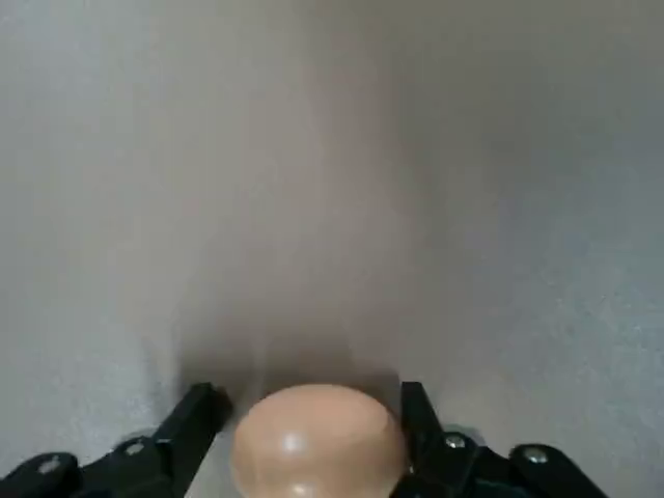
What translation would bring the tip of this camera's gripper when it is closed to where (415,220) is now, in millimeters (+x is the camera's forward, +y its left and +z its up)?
(0, -40, 66)

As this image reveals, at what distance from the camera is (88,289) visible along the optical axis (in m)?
0.15

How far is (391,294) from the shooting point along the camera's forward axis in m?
0.15

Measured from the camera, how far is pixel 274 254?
0.497 feet

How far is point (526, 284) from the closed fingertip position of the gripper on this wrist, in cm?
9.4

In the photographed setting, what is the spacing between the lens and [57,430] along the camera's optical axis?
14.3 centimetres

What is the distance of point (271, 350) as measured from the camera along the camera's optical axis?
14.9cm

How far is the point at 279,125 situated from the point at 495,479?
0.438ft

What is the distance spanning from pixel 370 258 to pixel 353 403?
5.2 centimetres

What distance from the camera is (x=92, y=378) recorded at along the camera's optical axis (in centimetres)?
14.5

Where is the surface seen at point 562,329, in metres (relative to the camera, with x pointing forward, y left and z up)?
(0.156, -0.090, -0.031)

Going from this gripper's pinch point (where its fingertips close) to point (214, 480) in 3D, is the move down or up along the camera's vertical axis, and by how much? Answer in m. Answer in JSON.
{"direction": "down", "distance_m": 0.029}

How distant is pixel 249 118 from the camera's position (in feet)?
0.51

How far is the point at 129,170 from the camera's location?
151mm

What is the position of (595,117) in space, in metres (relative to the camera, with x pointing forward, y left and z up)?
(0.163, -0.107, 0.054)

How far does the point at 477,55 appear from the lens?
162mm

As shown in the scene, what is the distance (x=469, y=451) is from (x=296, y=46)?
151mm

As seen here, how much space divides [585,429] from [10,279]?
0.22 meters

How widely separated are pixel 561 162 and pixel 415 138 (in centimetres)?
6.0

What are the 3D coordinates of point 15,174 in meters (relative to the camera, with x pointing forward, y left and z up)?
(0.148, 0.118, 0.028)

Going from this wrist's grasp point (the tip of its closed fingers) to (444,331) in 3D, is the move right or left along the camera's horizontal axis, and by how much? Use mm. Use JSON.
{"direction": "right", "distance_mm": 51}

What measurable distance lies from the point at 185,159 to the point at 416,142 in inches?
3.52
